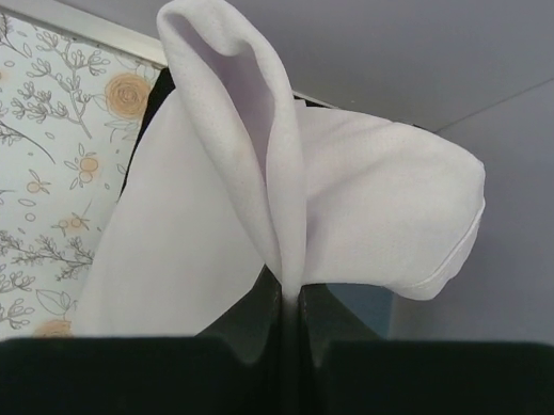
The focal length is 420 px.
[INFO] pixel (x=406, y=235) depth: 132 millimetres
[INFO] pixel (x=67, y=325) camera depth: 319 millimetres
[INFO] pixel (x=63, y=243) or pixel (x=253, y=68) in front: Pixel (x=253, y=68)
